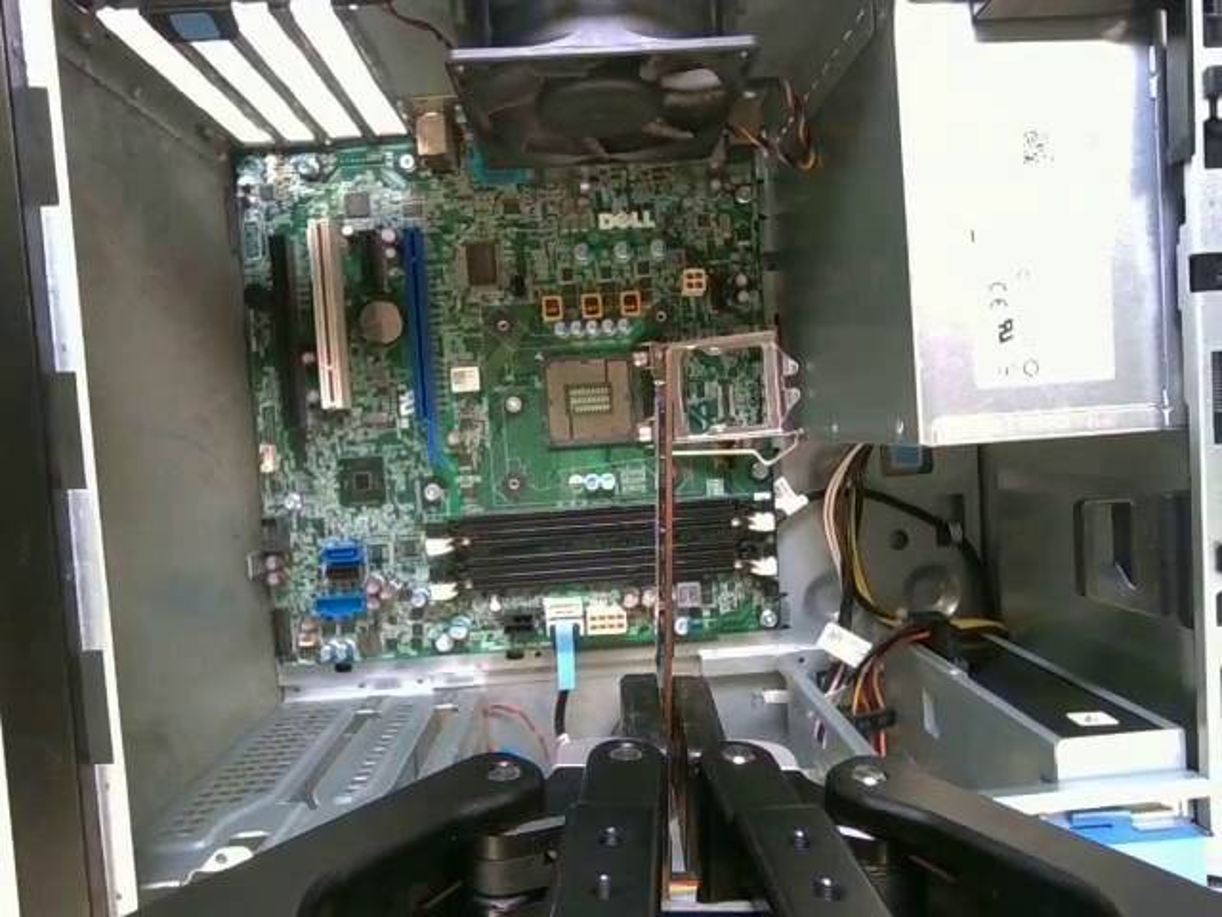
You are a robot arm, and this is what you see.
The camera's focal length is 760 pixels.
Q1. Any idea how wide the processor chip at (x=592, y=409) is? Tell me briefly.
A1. Roughly 4 cm.

